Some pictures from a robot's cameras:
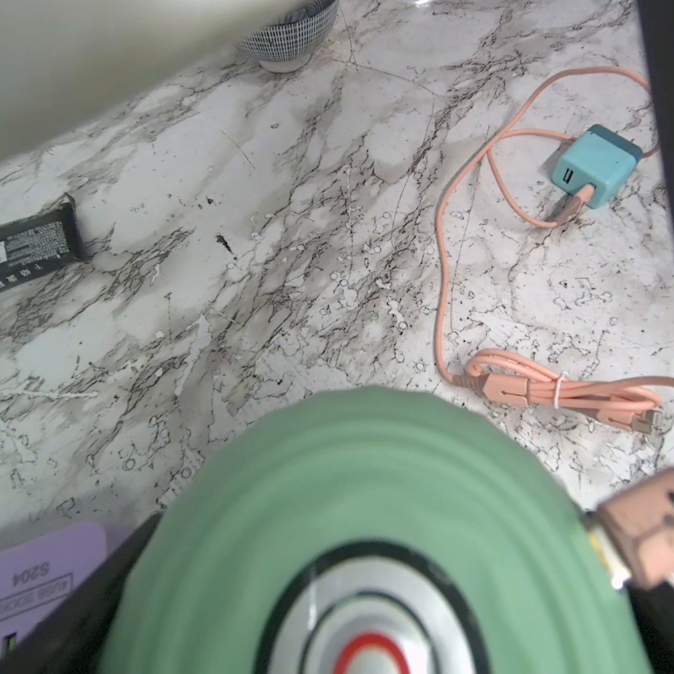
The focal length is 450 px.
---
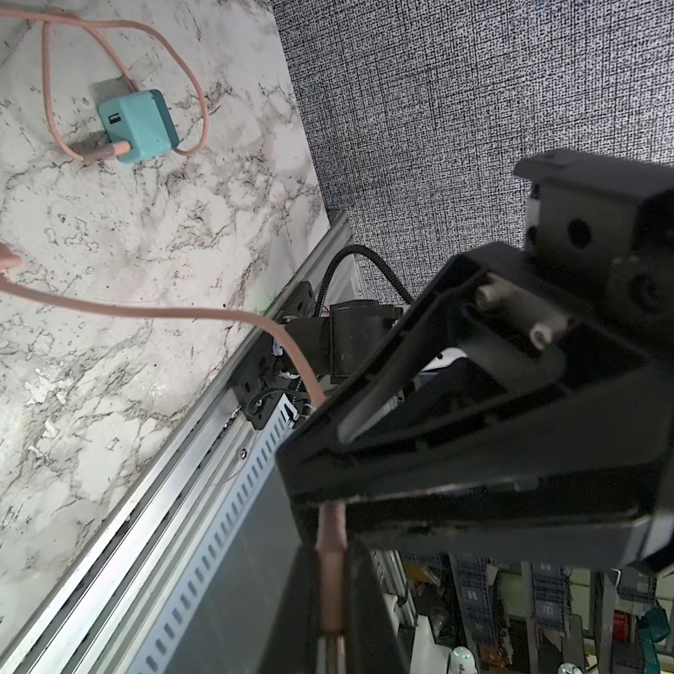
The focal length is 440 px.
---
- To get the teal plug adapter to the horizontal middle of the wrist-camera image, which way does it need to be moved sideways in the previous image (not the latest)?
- Left.
